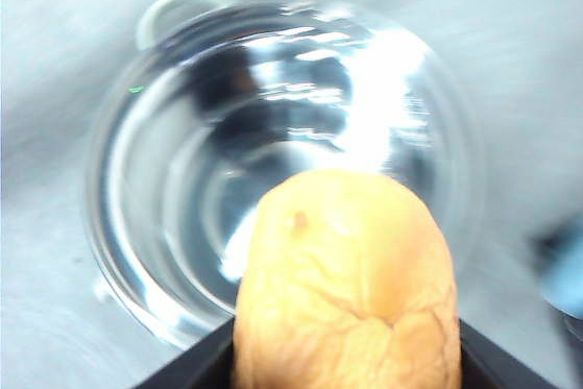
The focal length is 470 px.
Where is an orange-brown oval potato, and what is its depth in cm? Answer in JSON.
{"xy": [346, 380], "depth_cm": 8.3}
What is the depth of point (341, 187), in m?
0.099
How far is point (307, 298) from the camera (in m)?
0.088
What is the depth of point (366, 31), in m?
0.307
